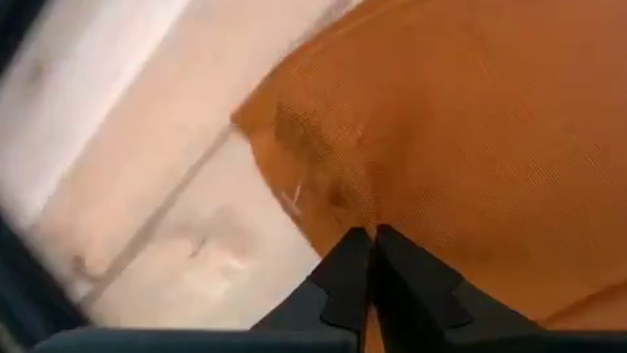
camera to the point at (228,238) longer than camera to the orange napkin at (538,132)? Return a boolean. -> True
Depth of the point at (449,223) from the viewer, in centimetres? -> Roughly 13.1 centimetres.
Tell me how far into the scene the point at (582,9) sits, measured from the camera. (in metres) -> The camera is 0.116 metres from the point at (582,9).
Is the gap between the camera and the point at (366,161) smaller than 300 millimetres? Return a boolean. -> True
